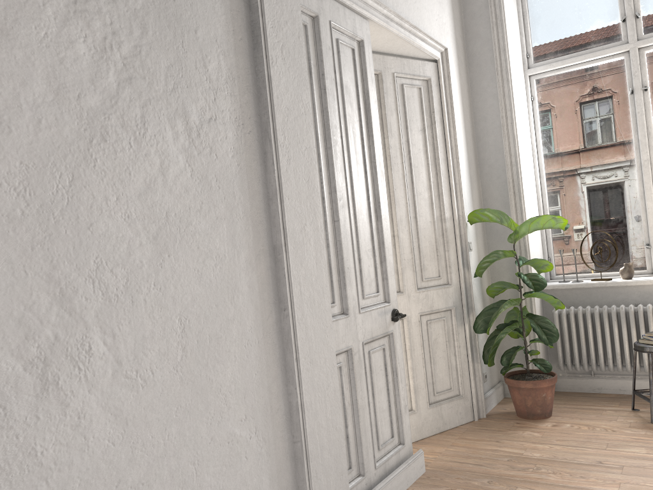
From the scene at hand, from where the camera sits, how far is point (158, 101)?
202 cm

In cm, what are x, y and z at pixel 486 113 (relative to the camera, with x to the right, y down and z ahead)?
(140, -119, 493)

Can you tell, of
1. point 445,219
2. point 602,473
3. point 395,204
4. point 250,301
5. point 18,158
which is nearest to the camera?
point 18,158

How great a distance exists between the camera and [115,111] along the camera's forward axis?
186 centimetres

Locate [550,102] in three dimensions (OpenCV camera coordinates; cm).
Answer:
(203, -134, 513)

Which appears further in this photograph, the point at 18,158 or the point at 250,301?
the point at 250,301

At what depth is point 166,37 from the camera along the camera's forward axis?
208 cm

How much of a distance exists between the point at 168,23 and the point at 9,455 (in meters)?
1.53

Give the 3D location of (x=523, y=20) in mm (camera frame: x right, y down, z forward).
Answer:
(1808, -2111, 5198)

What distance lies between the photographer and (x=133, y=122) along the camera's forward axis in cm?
192

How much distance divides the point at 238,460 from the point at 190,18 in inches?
67.7

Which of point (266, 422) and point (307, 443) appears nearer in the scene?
point (266, 422)

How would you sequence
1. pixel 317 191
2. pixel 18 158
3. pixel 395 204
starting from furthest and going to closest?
pixel 395 204, pixel 317 191, pixel 18 158

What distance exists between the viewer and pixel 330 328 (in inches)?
111

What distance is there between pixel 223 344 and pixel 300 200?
84 centimetres

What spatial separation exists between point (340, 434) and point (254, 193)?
1.28 m

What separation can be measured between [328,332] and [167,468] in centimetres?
109

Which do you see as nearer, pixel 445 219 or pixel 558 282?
pixel 445 219

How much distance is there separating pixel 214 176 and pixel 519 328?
310 cm

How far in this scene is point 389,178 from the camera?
4084 millimetres

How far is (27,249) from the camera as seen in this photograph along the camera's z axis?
5.17ft

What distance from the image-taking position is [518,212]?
482cm

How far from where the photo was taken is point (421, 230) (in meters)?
4.24
